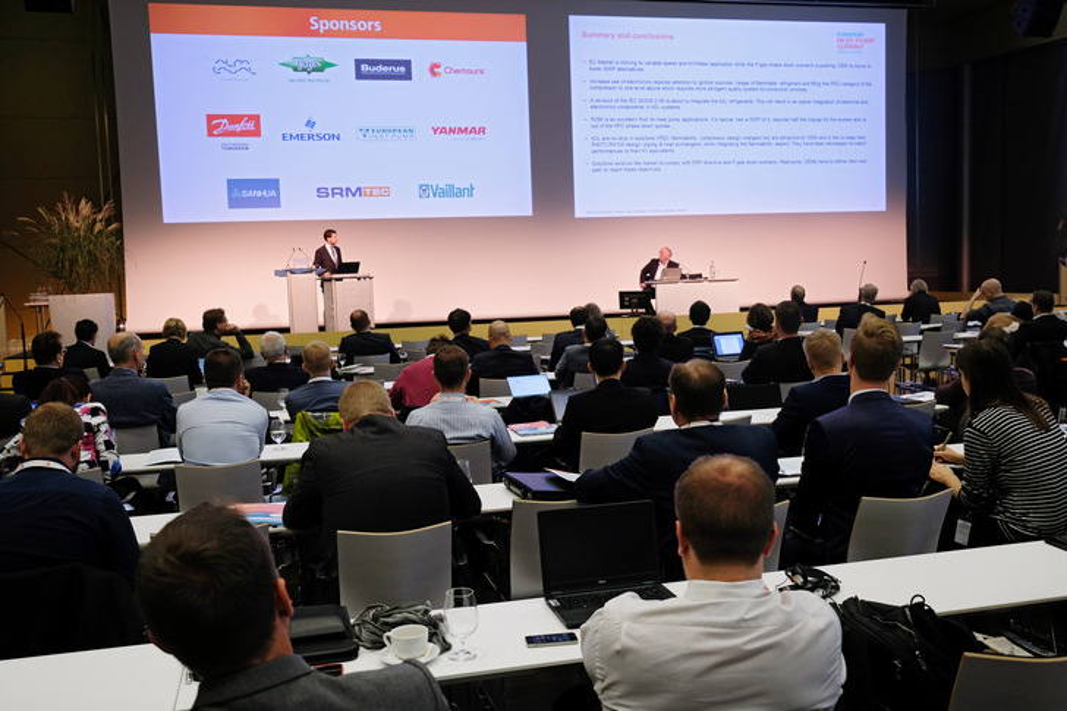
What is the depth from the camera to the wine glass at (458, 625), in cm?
246.3
